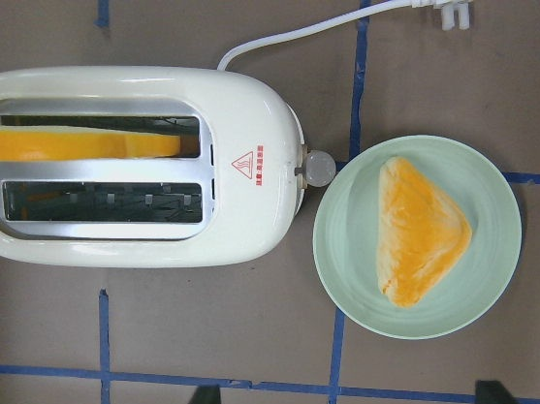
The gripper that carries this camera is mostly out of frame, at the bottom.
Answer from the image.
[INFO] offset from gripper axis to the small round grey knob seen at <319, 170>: left: 0.3 inches and up: 3.3 inches
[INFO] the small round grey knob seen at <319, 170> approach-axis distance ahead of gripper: 6.2 inches
